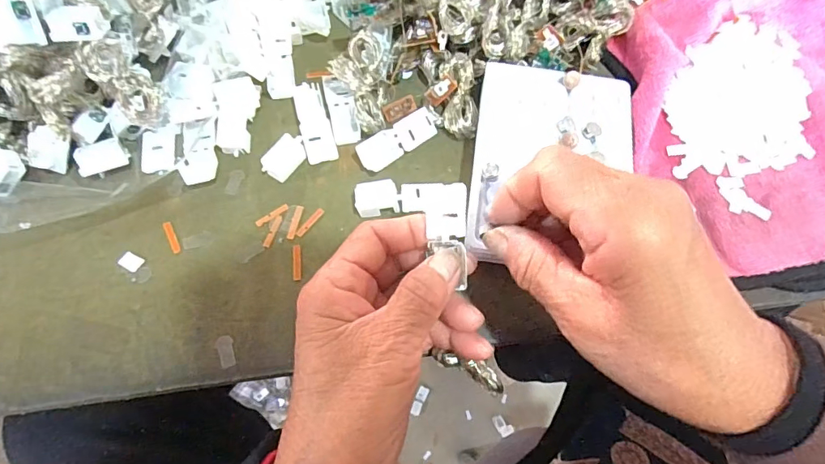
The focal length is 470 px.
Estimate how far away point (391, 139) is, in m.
0.30
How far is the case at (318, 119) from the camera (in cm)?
31.1
